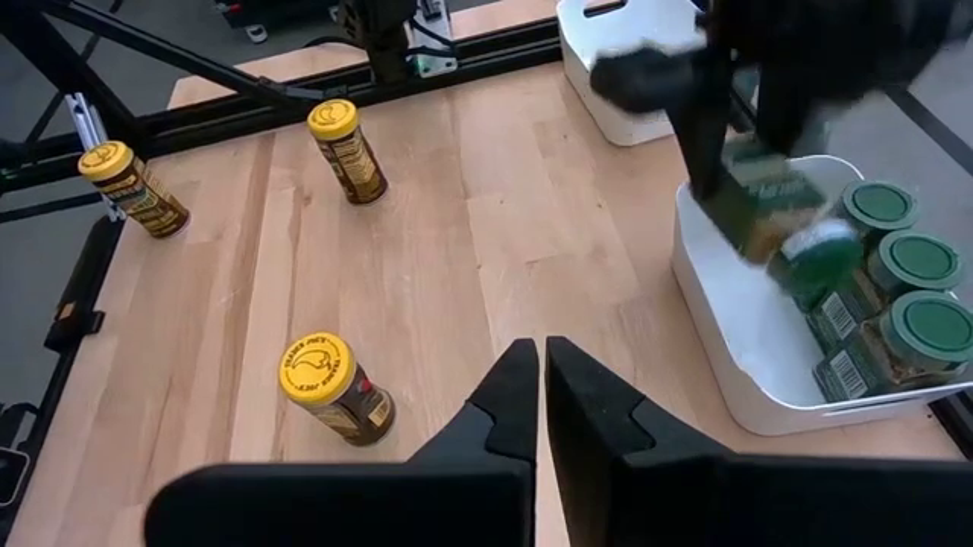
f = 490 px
If a sheet were pulled sideways across the picture so it covered the green-lidded spice jar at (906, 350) before the yellow lid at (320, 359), which side would it come from, right or left? Right
Looking from the camera, where would a wedge on the green-lidded spice jar stop it from drifting sideways into the yellow lid, right or left? Left
To centre the white tray at (754, 333) in view, should the wrist camera pan left or right? Right
